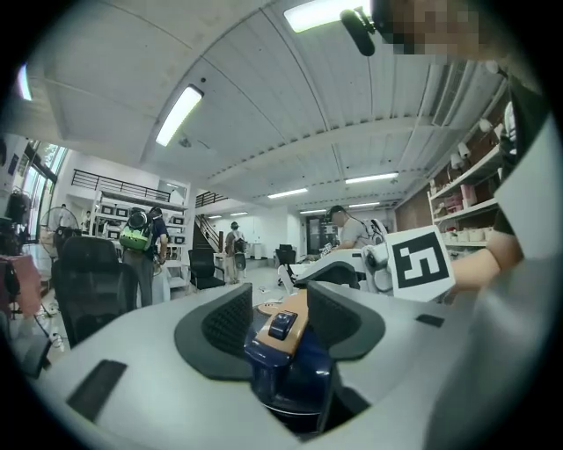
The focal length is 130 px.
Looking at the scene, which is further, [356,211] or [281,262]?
[356,211]

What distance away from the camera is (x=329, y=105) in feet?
4.44

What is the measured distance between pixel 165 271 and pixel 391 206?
6.83 meters

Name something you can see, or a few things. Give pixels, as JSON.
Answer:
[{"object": "dark lid button", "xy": [282, 325]}]

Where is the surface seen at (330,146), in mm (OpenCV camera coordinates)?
(922, -1360, 2160)

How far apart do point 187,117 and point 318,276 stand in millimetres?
2398

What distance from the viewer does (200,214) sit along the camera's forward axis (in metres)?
5.36

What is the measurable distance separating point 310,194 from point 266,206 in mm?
1610

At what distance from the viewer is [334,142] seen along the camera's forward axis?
1854mm

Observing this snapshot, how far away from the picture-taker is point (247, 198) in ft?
15.02

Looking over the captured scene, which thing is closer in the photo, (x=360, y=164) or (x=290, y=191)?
(x=360, y=164)

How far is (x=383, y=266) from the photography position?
0.440 feet

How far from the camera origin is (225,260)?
3.21m

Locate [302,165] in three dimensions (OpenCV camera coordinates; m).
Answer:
(0.501, -1.240, 2.848)

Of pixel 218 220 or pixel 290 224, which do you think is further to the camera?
pixel 218 220

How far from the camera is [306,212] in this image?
501.2cm

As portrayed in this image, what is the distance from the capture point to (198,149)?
2130 mm

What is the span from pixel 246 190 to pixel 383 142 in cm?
381.0
